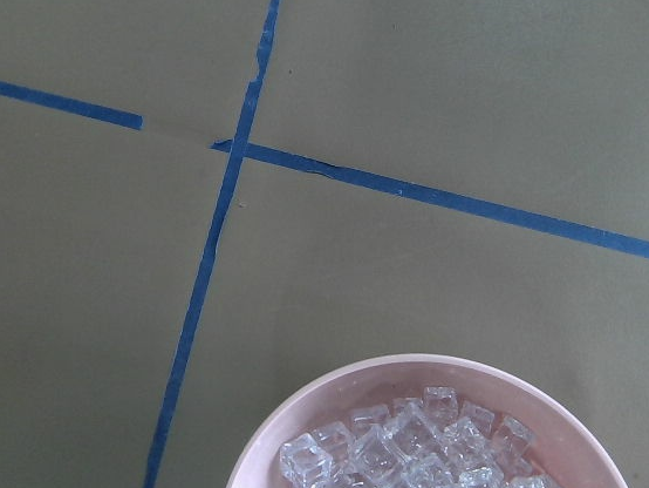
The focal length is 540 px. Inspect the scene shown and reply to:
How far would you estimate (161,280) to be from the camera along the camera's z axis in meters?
0.379

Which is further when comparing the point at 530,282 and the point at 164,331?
the point at 164,331

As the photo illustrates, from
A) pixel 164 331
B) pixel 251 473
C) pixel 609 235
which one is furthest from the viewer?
pixel 164 331

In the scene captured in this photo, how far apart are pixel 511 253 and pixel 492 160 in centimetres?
6.1

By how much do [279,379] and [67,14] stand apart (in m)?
0.301

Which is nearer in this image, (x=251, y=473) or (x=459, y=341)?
(x=251, y=473)

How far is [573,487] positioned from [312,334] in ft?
0.571

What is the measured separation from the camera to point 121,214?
384 millimetres

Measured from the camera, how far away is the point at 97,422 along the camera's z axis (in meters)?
0.384

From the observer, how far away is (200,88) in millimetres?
377

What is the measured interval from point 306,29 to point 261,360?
0.225m

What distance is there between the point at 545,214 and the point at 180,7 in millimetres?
283

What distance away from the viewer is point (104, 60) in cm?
38.9

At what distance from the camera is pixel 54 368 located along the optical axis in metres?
0.390

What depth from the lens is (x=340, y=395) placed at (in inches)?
12.35

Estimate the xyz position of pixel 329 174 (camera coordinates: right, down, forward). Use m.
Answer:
(0.004, -0.047, 0.361)

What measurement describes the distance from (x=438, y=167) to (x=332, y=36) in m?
0.113

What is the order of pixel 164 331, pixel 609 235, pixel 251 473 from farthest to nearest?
pixel 164 331, pixel 609 235, pixel 251 473

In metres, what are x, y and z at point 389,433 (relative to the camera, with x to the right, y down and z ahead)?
(0.038, 0.110, 0.312)

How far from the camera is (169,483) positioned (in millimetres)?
374

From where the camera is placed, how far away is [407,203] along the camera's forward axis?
0.353 m

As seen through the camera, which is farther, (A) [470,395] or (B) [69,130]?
(B) [69,130]

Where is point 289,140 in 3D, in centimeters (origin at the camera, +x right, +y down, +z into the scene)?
(-2.3, -7.0, 36.6)
